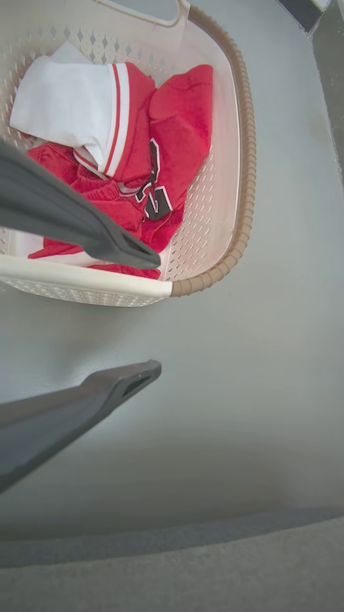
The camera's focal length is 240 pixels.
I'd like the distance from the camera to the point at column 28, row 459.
Around 5.3 centimetres

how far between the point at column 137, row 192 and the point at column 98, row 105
Around 8.2 centimetres

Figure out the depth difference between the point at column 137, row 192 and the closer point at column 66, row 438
Around 19.3 centimetres

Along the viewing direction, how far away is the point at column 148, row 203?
Around 26.0 centimetres

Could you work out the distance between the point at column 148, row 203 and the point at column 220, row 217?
Around 9.2 centimetres

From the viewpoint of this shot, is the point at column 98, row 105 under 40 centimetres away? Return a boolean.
True

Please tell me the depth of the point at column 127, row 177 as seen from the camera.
Around 23.4 centimetres

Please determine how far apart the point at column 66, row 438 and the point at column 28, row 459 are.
Around 1.0 centimetres

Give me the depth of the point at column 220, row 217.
Around 20.9 centimetres

